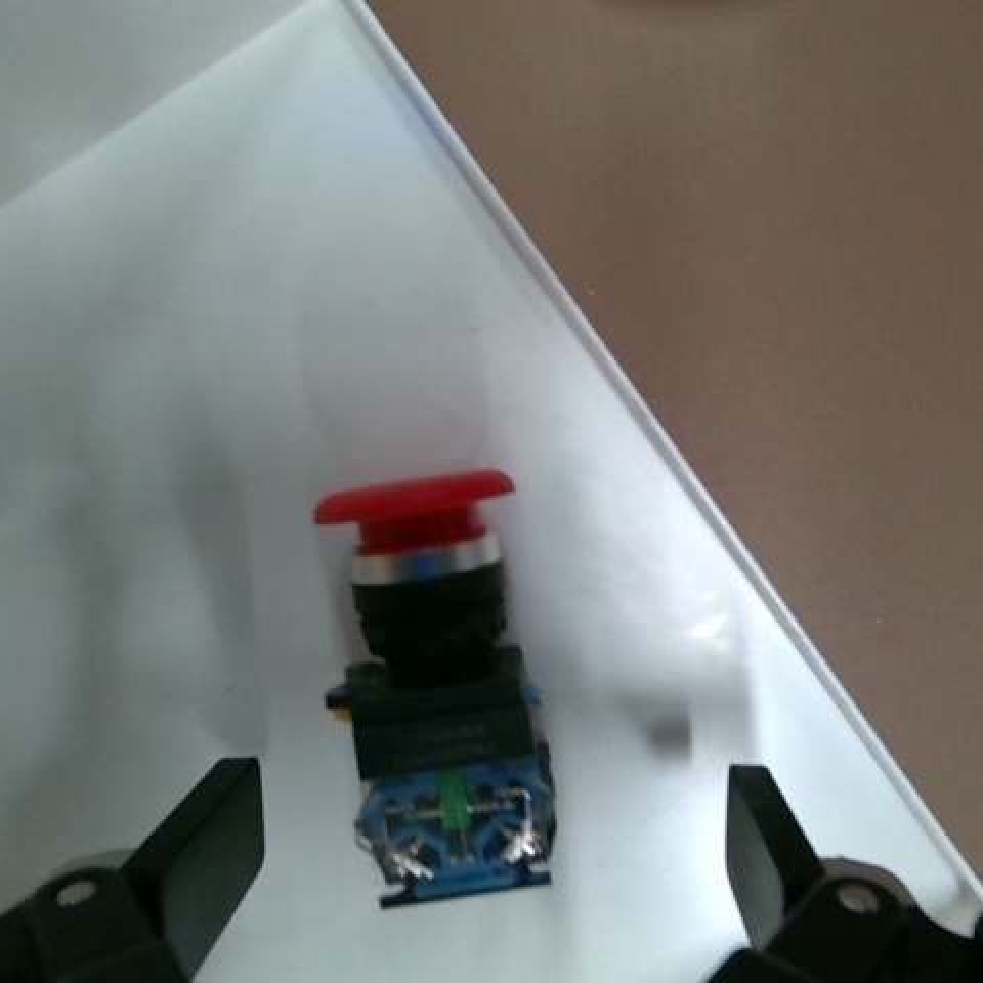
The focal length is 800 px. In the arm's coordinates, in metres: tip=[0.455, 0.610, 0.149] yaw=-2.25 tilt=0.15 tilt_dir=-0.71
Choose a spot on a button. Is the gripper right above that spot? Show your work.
Button: pixel (431, 676)
Spot straight below the gripper: (501, 783)
Offset right in the image ≈ -0.012 m
Offset up in the image ≈ 0.025 m
Image right, in the arm's axes = (cos(yaw), sin(yaw)) = (cos(-2.25), sin(-2.25)) = (-0.628, -0.778)
Image up, in the arm's axes = (-sin(yaw), cos(yaw)) = (0.778, -0.628)
Move = offset right * image right + offset up * image up = -0.012 * (-0.628, -0.778) + 0.025 * (0.778, -0.628) = (0.027, -0.006) m
Goal = tip + move = (0.455, 0.610) + (0.027, -0.006) = (0.482, 0.604) m
Distance to move = sqrt(0.027^2 + (-0.006)^2) = 0.028 m
Lined up (within 0.02 m)? 0.028 >= 0.02, so no
